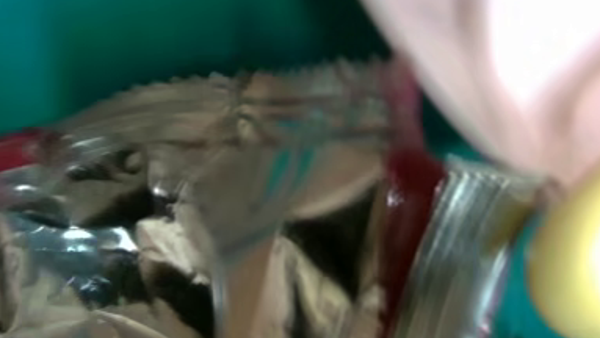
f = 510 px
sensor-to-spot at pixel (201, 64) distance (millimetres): 80
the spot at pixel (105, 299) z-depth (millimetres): 68
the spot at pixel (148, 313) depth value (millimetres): 67
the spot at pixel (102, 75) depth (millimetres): 80
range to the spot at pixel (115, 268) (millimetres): 68
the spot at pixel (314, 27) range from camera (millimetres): 78
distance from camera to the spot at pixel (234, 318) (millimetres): 65
